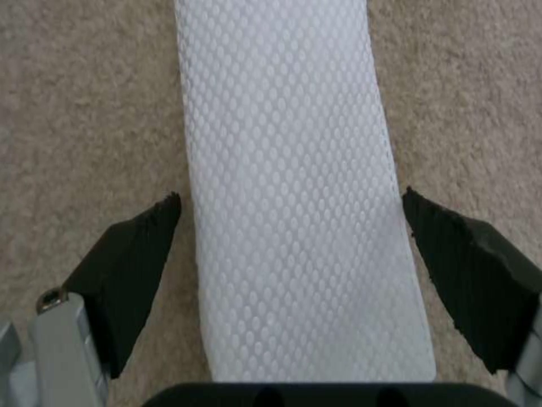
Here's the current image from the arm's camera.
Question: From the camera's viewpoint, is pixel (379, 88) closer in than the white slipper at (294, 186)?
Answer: no

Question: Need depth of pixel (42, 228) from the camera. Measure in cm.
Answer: It's roughly 11.4 centimeters from the lens.

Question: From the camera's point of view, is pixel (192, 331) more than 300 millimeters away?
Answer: no

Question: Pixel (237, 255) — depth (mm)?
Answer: Roughly 121 millimeters from the viewpoint.

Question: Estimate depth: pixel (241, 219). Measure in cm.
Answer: I'd say 12.2 centimeters.

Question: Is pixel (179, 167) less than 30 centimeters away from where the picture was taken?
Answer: yes

